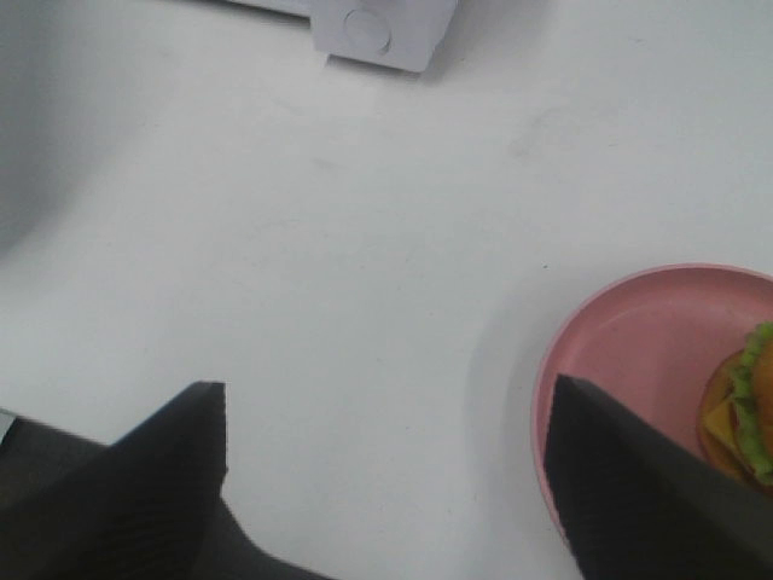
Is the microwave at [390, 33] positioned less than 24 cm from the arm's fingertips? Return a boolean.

False

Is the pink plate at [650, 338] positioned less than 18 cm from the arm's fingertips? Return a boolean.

False

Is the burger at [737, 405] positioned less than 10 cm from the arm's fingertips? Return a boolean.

False

